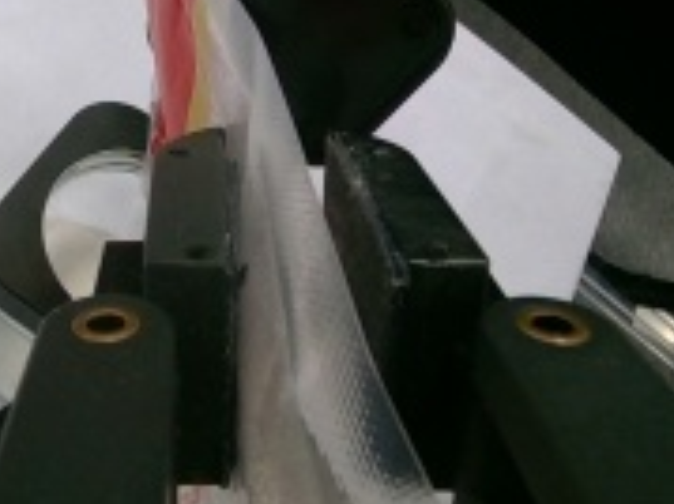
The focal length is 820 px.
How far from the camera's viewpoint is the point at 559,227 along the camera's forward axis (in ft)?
1.450

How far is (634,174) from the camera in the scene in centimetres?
160.3

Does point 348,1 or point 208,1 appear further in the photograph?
point 348,1

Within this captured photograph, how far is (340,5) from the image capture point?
0.210 meters

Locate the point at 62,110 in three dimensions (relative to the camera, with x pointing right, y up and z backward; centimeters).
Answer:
(-11.3, 5.8, -32.0)

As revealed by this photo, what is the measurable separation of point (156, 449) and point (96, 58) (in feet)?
1.012

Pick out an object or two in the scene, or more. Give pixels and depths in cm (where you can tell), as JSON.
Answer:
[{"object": "container", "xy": [47, 246], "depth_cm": 21.1}, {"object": "sachet", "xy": [284, 283]}, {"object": "lid", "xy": [329, 20], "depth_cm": 21.3}]

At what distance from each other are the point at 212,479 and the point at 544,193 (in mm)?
384

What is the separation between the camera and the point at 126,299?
3.06 inches

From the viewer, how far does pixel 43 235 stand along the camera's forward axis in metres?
0.209

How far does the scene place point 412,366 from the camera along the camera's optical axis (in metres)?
0.085

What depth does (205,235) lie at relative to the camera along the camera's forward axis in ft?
0.278

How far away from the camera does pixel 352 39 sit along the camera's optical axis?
0.701ft

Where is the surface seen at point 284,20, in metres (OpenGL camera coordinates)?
(-0.014, 0.062, -0.215)

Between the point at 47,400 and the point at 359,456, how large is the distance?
2.9 centimetres

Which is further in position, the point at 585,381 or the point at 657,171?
the point at 657,171

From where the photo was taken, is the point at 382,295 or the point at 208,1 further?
the point at 208,1
